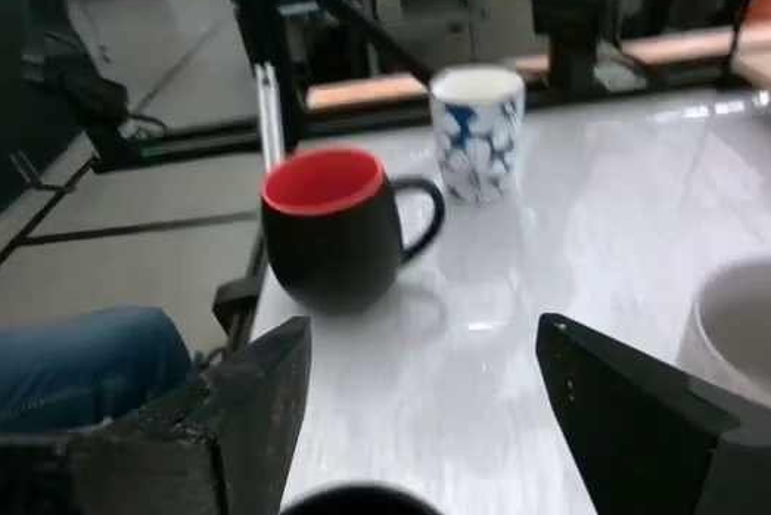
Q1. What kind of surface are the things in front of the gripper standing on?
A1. A shiny white tabletop

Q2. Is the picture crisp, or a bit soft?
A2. Soft and rather blurry

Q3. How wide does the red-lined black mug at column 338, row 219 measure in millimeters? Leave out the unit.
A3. 114

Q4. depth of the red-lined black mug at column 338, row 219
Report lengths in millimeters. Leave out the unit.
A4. 300

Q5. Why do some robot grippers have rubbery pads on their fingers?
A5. Rubbery pads add friction and a little give, so the gripper can hold things without slipping or damaging them.

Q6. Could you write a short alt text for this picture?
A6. A robot gripper's dark jaws reach over a table holding several cups and mugs.

